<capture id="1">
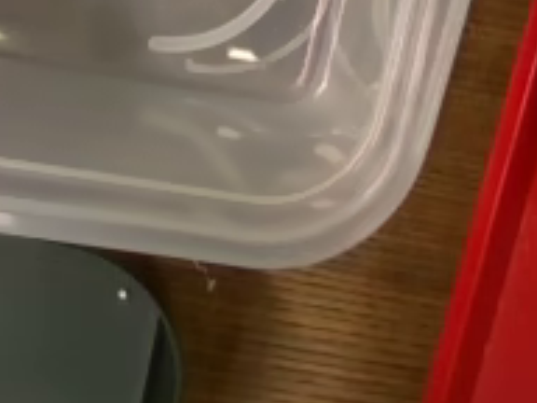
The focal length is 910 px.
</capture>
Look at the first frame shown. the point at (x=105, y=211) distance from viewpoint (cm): 21
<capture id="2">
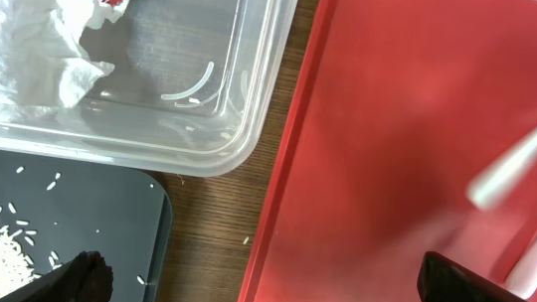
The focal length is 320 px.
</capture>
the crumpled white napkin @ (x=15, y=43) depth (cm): 18
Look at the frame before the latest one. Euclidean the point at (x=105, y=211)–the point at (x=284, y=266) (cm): 4
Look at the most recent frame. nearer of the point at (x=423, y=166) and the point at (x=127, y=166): point at (x=127, y=166)
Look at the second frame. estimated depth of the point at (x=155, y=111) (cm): 20
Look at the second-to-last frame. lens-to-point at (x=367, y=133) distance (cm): 21
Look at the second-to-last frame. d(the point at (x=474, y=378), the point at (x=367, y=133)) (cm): 7
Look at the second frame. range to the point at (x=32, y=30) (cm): 18
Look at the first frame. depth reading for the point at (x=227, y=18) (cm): 21
